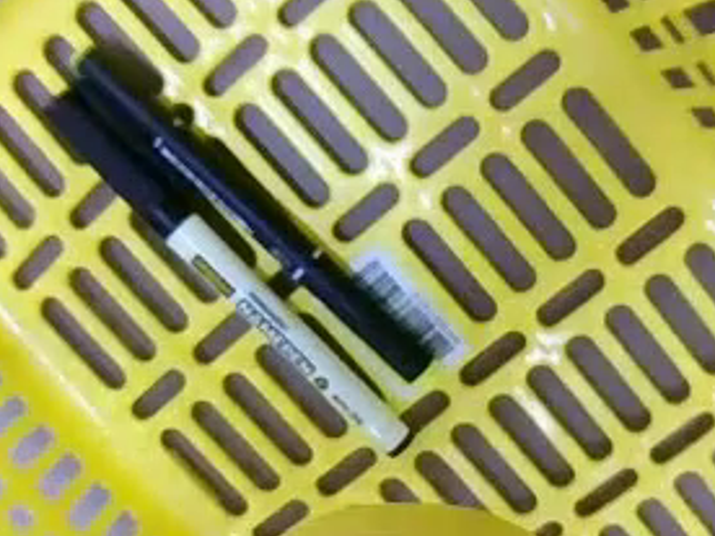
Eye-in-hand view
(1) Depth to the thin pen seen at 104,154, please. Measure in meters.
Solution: 0.248 m
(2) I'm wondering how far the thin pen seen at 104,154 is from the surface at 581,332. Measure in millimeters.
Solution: 138 mm
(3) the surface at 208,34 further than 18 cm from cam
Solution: yep
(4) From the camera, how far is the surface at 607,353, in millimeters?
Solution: 253 mm
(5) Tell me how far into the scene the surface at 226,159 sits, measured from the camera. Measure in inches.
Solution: 10.1 in
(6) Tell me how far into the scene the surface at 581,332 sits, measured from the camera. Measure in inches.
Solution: 9.9 in
